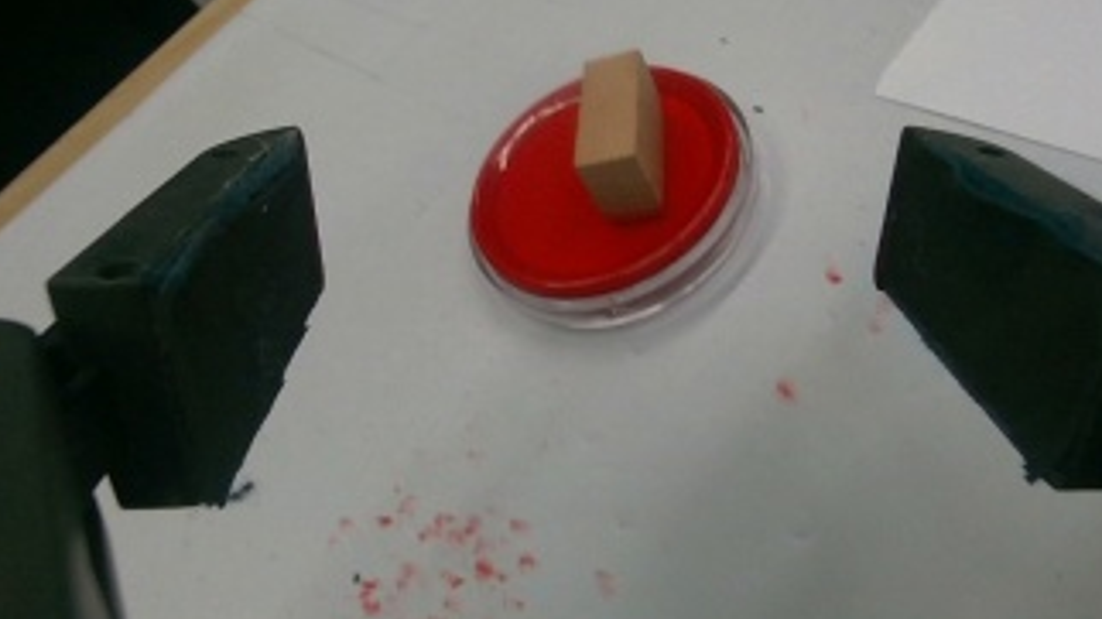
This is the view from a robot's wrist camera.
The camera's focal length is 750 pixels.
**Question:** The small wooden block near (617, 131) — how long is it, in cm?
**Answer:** 4.0 centimeters

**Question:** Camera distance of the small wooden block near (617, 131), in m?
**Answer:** 0.171 meters

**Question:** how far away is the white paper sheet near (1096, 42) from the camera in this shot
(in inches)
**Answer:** 6.9 inches

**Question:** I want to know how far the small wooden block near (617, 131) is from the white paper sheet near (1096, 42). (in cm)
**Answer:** 11.7 centimeters

